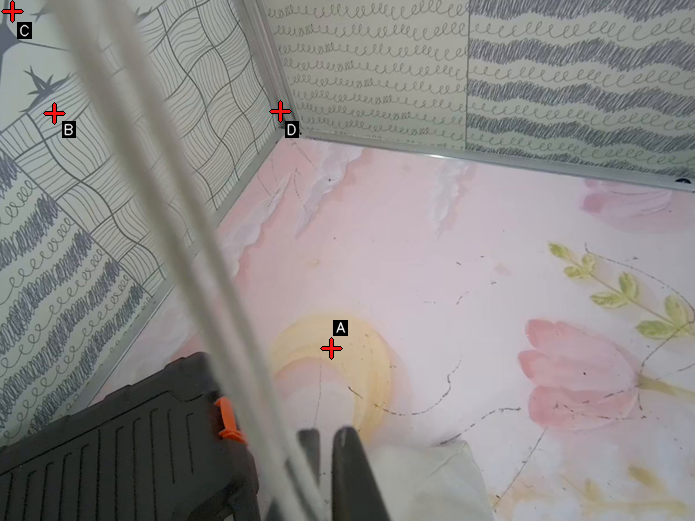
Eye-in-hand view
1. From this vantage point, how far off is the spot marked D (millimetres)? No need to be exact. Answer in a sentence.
The image puts the spot marked D at a depth of 725 millimeters.
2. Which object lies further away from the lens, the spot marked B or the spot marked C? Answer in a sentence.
As for the spot marked B and the spot marked C, the farther away is the spot marked B.
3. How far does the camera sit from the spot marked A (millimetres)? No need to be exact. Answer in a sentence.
The image puts the spot marked A at a depth of 452 millimeters.
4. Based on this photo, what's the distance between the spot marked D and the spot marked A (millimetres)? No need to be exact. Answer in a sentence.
The direct distance between the spot marked D and the spot marked A works out to 468 millimeters.
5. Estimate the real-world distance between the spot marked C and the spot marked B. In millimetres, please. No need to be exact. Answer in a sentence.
From the spot marked C to the spot marked B it is 90 millimeters.
